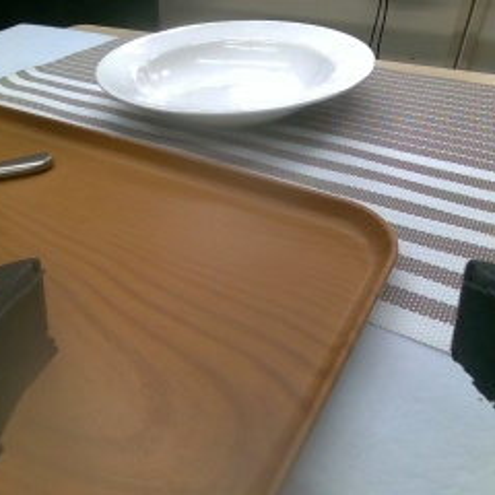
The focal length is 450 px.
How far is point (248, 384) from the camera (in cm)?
16.2
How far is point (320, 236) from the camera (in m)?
0.221
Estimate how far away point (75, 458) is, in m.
0.145
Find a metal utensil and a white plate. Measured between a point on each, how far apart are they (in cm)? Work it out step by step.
Metal utensil: pixel (34, 163), depth ~ 28.4 cm
White plate: pixel (234, 73), depth ~ 39.6 cm
Difference across the image ~ 16.7 cm
Depth difference = 39.6 - 28.4 = 11.2 cm
Distance = sqrt(difference across the image**2 + depth difference**2) = sqrt(16.7**2 + 11.2**2) = 20.1 cm
